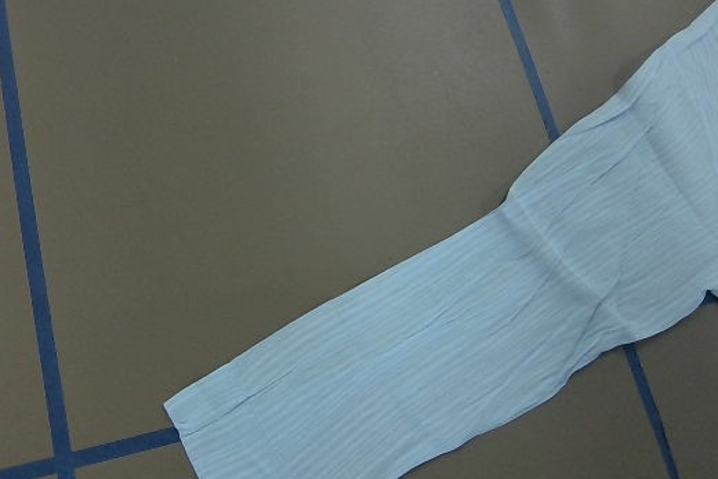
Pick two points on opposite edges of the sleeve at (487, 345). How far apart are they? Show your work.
True size ≈ 13.2 cm
Endpoints: (422, 253), (532, 407)
Size in pixels = √((532 - 422)² + (407 - 253)²) = 189 px
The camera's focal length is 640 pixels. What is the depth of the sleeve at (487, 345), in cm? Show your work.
Distance from the camera = focal length · true size / size in pixels = 640 · 13.2 / 189 = 44.7 cm
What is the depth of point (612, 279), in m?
0.488
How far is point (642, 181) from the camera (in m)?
0.519
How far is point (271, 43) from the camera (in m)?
0.493
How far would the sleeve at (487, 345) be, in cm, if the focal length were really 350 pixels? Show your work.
Distance from the camera = focal length · true size / size in pixels = 350 · 13.2 / 189 = 24.4 cm
